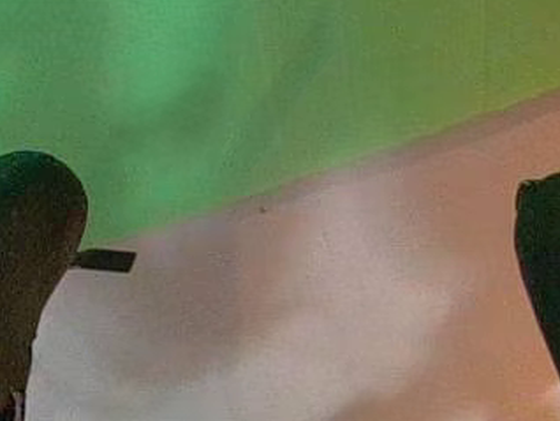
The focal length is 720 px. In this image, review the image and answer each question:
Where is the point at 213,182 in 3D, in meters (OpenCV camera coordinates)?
(-0.038, -0.017, 0.410)

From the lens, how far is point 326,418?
69.3cm

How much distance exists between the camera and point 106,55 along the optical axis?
33.1cm

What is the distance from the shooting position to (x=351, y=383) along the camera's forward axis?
0.650 m

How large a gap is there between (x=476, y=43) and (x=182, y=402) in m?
0.345

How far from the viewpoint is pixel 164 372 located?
52.6cm

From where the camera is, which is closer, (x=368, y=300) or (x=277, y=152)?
(x=277, y=152)

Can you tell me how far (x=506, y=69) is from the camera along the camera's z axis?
1.394ft

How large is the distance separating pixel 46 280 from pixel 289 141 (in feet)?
1.066

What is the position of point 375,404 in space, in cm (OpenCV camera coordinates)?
(9.0, 18.2, 71.1)

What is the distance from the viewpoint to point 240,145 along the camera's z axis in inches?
15.61

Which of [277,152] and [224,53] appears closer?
[224,53]

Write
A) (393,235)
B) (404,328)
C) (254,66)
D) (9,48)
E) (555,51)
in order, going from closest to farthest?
(9,48), (254,66), (555,51), (393,235), (404,328)

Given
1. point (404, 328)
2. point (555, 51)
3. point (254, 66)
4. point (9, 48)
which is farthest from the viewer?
point (404, 328)

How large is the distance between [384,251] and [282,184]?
0.116 meters

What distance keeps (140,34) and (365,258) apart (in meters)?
0.248

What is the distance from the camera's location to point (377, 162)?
1.460ft

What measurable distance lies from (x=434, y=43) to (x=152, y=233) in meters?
0.193

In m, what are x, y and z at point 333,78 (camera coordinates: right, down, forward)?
(0.029, -0.072, 0.386)

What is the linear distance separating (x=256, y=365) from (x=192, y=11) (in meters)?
0.314

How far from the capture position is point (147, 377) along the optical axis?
0.524 meters

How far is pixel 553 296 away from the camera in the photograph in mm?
92
